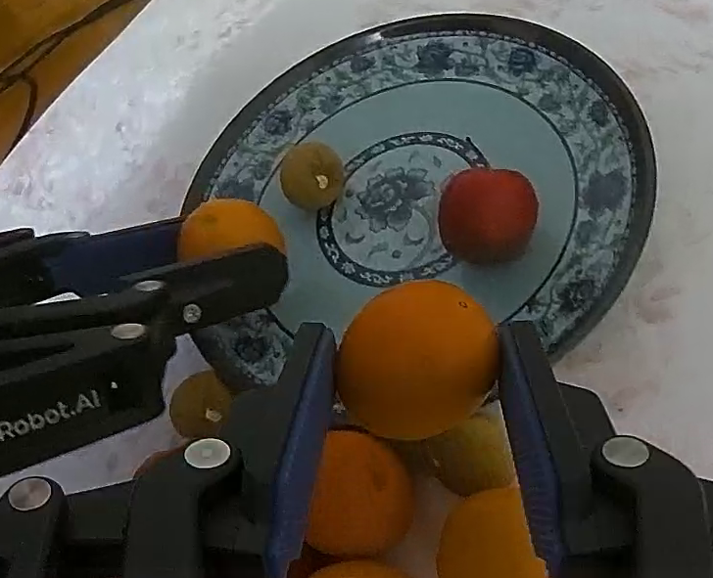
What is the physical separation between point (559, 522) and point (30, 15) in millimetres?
555

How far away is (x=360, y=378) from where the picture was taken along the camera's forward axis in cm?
11.9

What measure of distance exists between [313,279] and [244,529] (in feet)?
0.472

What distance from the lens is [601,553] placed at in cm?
6.8

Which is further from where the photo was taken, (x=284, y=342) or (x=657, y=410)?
(x=284, y=342)

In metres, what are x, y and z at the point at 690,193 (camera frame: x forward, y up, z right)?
(0.180, 0.029, 0.112)

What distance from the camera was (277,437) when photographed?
90 millimetres

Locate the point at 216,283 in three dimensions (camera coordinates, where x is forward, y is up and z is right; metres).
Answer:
(0.157, 0.001, -0.037)

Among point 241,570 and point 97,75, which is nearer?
point 241,570

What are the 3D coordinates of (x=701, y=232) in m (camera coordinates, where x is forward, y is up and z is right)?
(0.172, 0.015, 0.111)

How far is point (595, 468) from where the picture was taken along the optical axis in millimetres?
77

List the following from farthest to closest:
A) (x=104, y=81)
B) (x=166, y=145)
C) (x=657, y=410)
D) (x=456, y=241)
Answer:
1. (x=104, y=81)
2. (x=166, y=145)
3. (x=456, y=241)
4. (x=657, y=410)

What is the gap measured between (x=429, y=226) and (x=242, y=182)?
0.280 feet

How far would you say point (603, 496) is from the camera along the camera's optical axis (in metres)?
0.075

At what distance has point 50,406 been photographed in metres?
0.101

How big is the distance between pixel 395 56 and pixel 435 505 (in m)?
0.184

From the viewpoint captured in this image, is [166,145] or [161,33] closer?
[166,145]

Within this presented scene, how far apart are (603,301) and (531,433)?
8.0 cm

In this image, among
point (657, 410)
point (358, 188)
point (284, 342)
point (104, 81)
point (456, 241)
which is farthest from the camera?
point (104, 81)

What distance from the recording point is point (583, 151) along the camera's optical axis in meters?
0.195

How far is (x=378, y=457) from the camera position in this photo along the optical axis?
0.154 meters

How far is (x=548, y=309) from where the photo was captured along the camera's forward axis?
0.563ft

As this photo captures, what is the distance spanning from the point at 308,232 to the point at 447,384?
0.410 feet
